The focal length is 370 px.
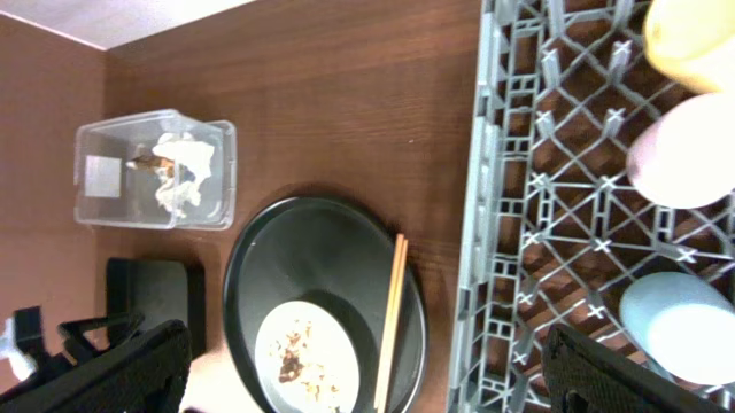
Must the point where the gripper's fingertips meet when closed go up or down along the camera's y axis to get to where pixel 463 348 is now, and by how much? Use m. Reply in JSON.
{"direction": "down", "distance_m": 0.101}

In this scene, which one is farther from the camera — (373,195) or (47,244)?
(47,244)

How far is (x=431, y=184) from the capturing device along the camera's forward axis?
1.538 feet

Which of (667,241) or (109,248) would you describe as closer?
(667,241)

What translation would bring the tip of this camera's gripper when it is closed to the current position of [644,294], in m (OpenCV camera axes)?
(0.233, 0.039, 0.212)

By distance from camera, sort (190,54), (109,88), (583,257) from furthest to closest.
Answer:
(109,88)
(190,54)
(583,257)

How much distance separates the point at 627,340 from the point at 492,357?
0.437 ft

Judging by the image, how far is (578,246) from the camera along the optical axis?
0.374m

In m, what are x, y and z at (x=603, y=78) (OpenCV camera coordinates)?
(0.239, -0.127, 0.368)

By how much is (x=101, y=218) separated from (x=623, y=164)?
0.849 m

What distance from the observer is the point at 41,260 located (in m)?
0.788

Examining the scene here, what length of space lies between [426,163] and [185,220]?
457mm

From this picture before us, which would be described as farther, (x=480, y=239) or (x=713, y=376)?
(x=480, y=239)

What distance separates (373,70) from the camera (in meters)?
0.515

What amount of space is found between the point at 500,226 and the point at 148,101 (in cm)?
75.2

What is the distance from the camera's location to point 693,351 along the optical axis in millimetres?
256

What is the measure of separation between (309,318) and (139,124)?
44.5cm

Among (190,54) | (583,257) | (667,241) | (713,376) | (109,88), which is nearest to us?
(713,376)

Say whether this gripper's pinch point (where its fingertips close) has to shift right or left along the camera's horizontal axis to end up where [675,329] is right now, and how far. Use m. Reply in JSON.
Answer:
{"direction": "right", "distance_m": 0.220}

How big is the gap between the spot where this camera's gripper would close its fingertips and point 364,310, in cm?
42.7

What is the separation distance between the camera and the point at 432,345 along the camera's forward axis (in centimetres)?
46.2

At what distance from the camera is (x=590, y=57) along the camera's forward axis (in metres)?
0.366

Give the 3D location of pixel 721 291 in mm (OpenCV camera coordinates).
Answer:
(311, 75, 321)

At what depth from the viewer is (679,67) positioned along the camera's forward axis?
285 mm

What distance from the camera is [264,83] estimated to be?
2.025 feet

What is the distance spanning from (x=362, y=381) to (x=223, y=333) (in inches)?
11.19

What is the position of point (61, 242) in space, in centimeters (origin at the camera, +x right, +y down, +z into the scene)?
(-66.9, 8.2, 81.5)
